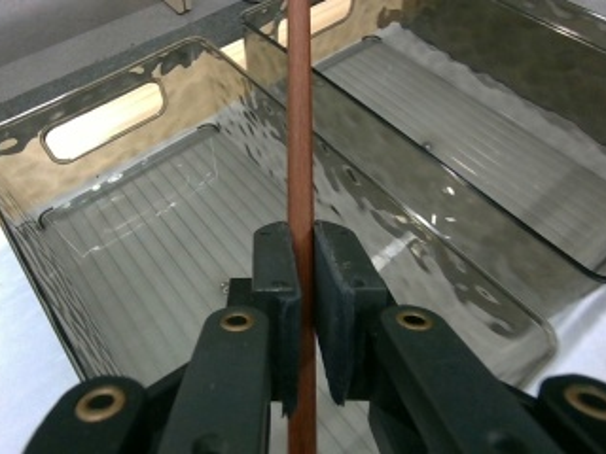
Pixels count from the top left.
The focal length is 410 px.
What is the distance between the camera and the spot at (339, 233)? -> 3.7 in
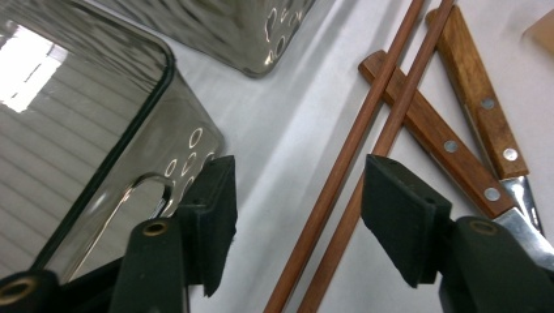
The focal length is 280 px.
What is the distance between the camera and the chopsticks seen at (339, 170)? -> 5.6 in
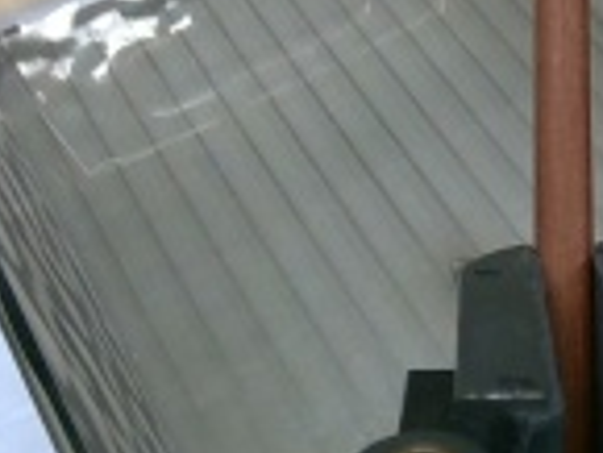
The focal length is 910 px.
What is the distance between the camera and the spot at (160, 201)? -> 9.0 in
